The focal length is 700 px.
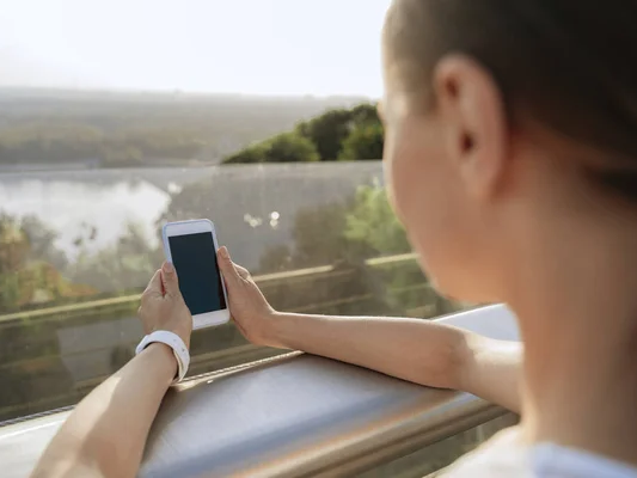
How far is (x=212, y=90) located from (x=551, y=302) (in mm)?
799

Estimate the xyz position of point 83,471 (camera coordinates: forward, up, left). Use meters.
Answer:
(0.67, -0.22, 0.22)

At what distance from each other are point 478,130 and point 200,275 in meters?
0.64

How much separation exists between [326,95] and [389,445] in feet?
2.17

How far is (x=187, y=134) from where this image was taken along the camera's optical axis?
3.69 ft

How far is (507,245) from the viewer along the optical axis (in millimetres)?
473

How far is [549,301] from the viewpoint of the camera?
0.47 metres

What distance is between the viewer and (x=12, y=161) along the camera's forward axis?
3.21ft

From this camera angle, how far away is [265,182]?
121cm

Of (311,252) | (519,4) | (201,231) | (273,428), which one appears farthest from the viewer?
(311,252)

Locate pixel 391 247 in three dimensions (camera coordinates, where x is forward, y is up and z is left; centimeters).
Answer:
(140, -2, -14)

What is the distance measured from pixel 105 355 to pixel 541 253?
79 cm

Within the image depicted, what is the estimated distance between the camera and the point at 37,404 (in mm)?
1014

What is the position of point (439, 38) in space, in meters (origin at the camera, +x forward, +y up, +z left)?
(0.46, 0.13, -0.08)

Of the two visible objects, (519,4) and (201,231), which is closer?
(519,4)

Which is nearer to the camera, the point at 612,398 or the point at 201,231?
the point at 612,398

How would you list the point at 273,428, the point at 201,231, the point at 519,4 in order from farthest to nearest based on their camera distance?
the point at 201,231 → the point at 273,428 → the point at 519,4

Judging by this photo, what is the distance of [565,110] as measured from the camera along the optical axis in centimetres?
41

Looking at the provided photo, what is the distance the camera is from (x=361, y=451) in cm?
83

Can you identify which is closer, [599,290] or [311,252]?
[599,290]

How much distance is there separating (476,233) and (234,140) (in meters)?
0.74

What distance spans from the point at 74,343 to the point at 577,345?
0.80 meters

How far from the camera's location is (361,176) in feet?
4.29
